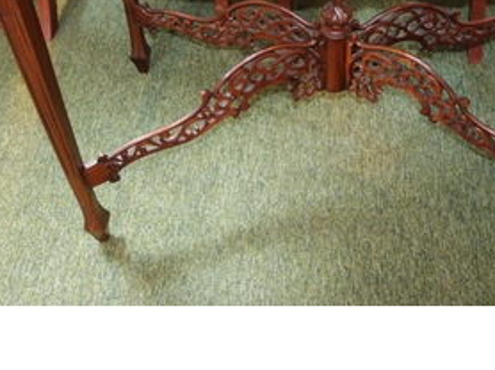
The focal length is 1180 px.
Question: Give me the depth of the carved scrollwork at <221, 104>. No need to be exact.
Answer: 6 ft.

